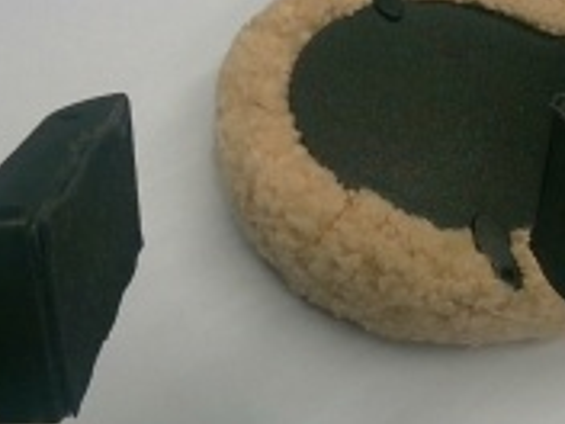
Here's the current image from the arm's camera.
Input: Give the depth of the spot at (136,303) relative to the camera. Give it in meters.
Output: 0.179 m
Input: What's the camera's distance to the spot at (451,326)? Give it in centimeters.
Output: 16.2 cm
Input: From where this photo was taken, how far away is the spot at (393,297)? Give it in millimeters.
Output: 162 mm
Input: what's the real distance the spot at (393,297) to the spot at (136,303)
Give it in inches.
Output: 2.6 in
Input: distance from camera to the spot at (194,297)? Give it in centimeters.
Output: 18.0 cm
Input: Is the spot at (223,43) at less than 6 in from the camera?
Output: No
